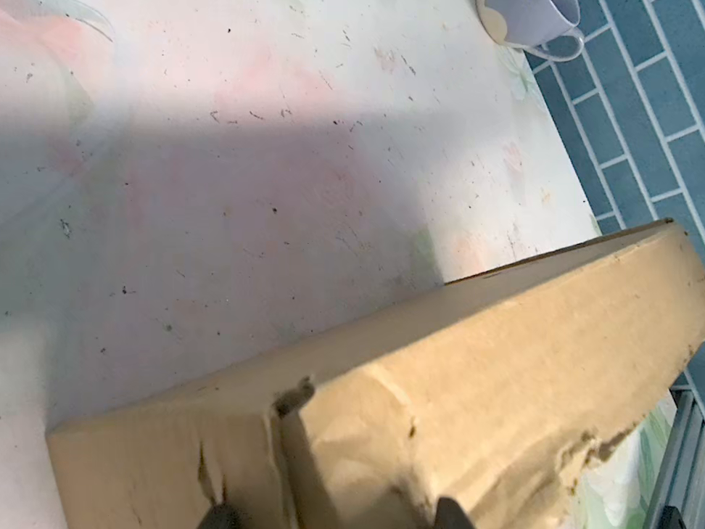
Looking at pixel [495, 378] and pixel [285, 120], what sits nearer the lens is pixel [495, 378].
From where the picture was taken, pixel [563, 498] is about 128 mm away.
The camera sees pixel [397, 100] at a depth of 419 mm.
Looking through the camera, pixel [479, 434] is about 113 mm away.
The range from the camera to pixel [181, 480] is 107 mm.
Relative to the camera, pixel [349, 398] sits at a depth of 89 mm.
